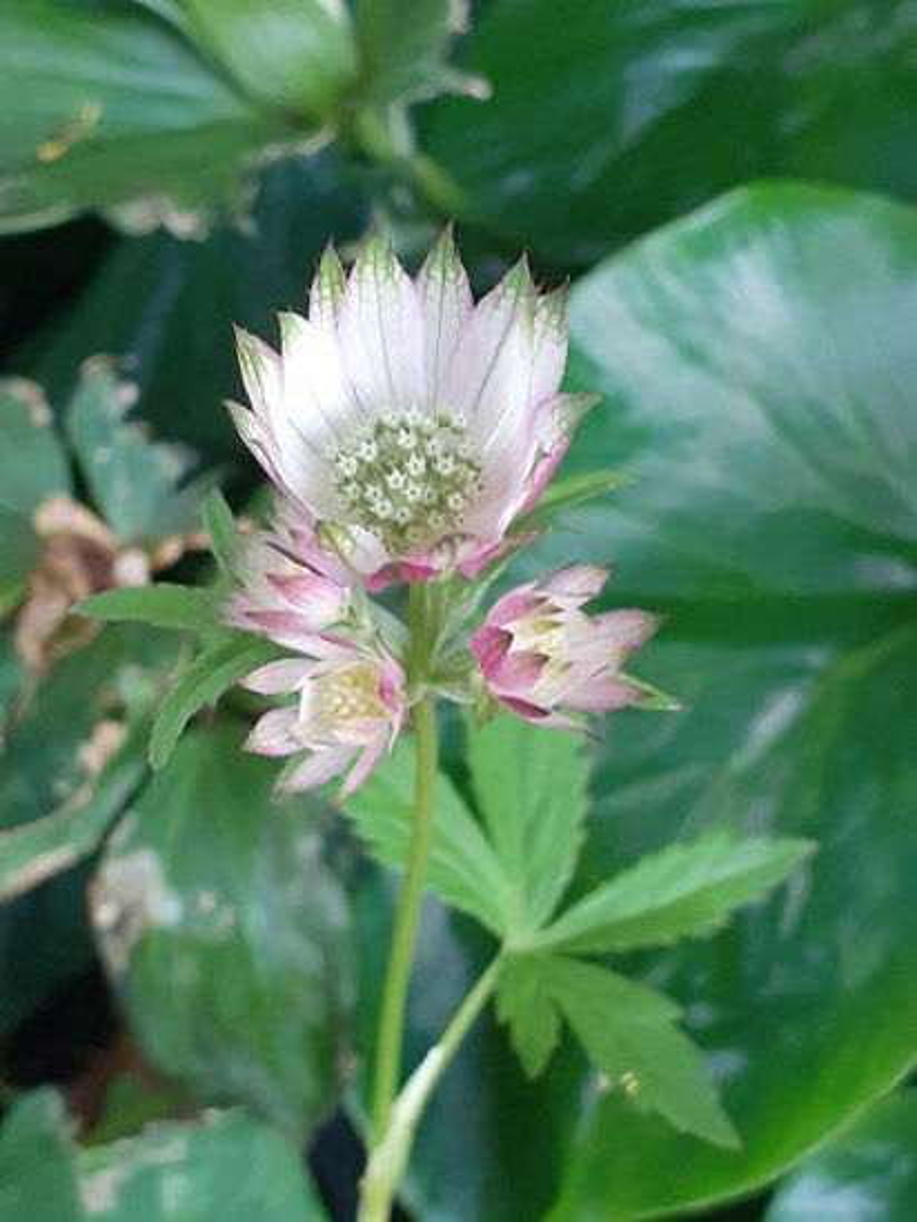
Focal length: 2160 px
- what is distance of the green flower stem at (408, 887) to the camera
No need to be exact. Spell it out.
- Nineteen centimetres
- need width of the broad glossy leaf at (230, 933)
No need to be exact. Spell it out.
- Three centimetres
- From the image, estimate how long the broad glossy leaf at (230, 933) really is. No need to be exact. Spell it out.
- Five centimetres
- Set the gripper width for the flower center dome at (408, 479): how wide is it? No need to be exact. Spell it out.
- One centimetre
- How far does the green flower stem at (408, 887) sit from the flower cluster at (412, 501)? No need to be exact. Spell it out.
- Three centimetres
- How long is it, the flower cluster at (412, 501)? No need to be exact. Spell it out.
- Five centimetres
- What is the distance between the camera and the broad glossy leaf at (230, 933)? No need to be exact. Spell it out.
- Twenty-six centimetres
